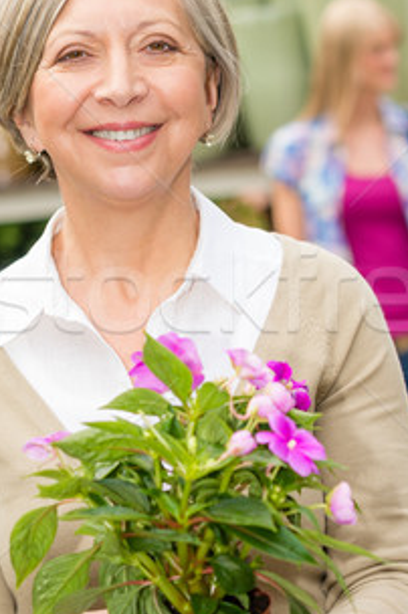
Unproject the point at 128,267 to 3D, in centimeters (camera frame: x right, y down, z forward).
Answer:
(-6, -3, 129)

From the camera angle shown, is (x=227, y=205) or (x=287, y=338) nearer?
(x=287, y=338)

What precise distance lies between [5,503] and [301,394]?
0.90 ft

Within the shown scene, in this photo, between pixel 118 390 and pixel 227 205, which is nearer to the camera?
pixel 118 390

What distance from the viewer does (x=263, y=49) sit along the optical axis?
593 centimetres

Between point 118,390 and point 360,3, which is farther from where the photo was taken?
point 360,3

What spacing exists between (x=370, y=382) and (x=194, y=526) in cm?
25

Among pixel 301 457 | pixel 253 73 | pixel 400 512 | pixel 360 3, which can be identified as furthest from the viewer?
pixel 253 73

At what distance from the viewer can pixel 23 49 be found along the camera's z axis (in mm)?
1221

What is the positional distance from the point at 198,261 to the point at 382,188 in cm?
209

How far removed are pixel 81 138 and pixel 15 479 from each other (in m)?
0.27

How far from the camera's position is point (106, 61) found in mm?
1211

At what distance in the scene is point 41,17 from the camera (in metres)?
1.20

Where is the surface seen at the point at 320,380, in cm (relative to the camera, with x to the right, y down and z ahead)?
(9, 6, 121)

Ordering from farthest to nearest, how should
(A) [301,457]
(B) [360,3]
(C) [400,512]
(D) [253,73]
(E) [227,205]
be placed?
(D) [253,73]
(B) [360,3]
(E) [227,205]
(C) [400,512]
(A) [301,457]

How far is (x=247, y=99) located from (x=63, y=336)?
16.1 feet

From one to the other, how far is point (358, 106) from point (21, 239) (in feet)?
18.8

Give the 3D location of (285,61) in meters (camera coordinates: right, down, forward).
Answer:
(0.31, -0.94, 5.94)

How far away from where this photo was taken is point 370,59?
3.44 meters

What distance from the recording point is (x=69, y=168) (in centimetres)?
124

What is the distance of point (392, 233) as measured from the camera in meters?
3.34

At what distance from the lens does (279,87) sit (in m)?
5.99

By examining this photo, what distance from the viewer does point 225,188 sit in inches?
216
